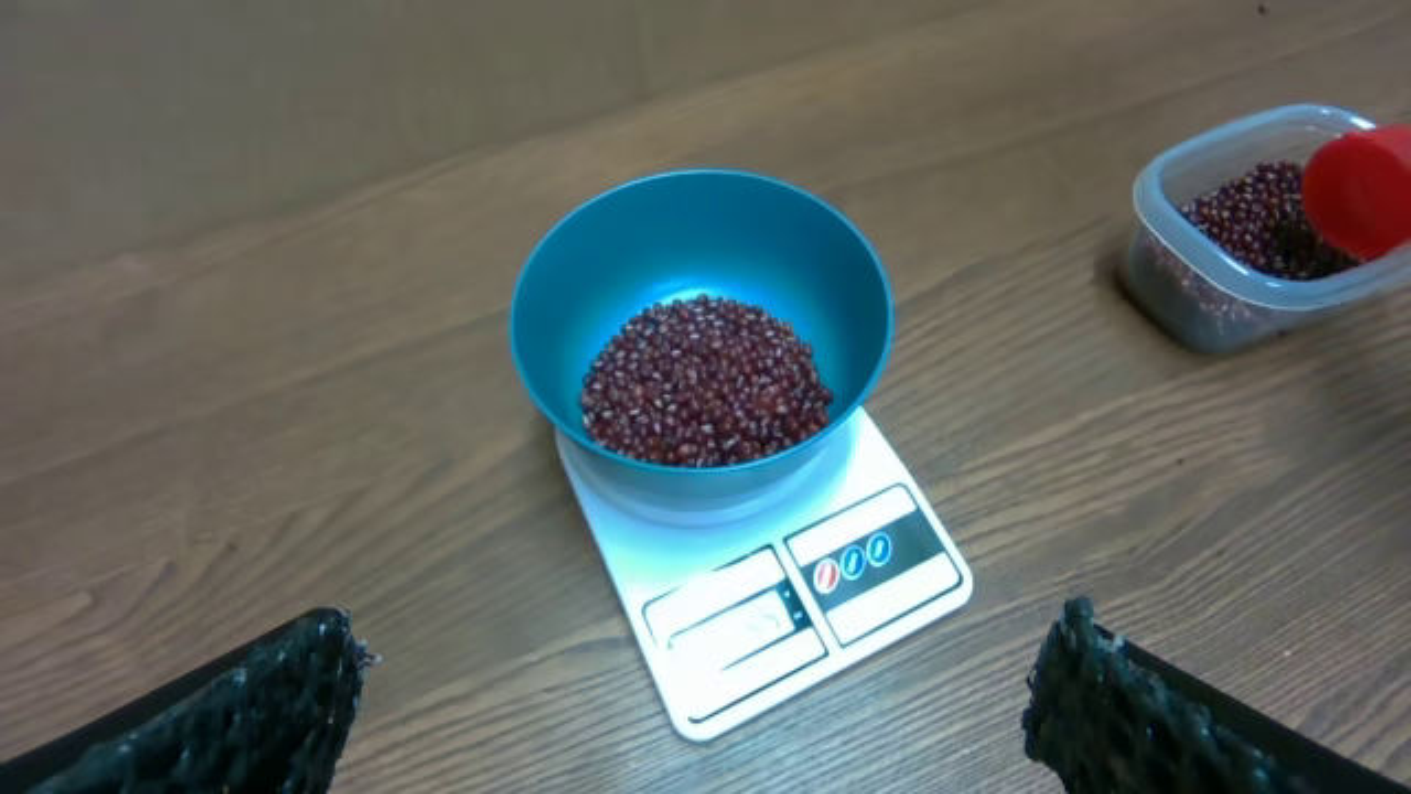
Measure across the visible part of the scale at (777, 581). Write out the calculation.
Actual size ≈ 15.0 cm
Edges: (621, 592), (907, 470)
Size in the image = √((907 − 621)² + (592 − 470)²) = 311 px
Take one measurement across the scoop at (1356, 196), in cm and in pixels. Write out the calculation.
Actual size ≈ 6.2 cm
Edges: (1356, 133), (1356, 254)
Size in the image = 254 − 133 = 121 px
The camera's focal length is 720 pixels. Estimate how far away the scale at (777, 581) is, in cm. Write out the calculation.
Distance = focal length × actual size / size in the image = 720 × 15.0 / 311 = 34.7 cm
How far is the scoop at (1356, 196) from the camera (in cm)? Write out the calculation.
Distance = focal length × actual size / size in the image = 720 × 6.2 / 121 = 36.9 cm
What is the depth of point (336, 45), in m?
0.44
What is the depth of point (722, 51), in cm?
55.3
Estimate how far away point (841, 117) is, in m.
0.54
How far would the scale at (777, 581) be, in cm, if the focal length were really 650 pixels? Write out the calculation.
Distance = focal length × actual size / size in the image = 650 × 15.0 / 311 = 31.4 cm
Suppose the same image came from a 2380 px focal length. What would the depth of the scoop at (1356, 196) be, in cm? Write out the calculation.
Distance = focal length × actual size / size in the image = 2380 × 6.2 / 121 = 122.0 cm
